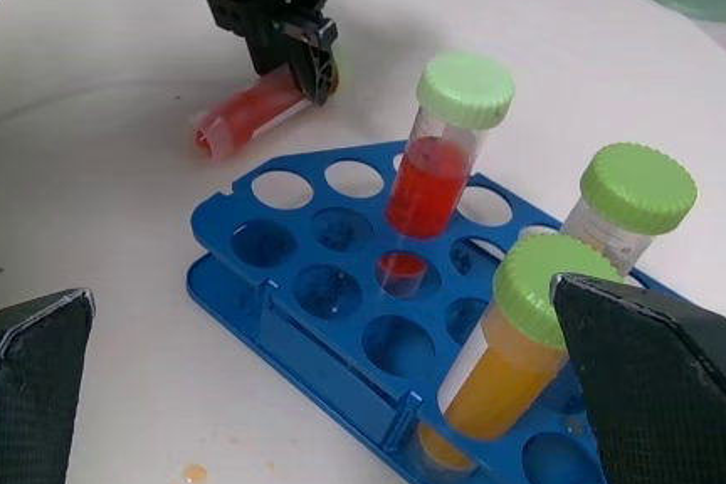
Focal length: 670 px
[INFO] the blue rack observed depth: 0.262 m
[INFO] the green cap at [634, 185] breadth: 0.033 m
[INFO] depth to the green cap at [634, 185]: 0.210 m
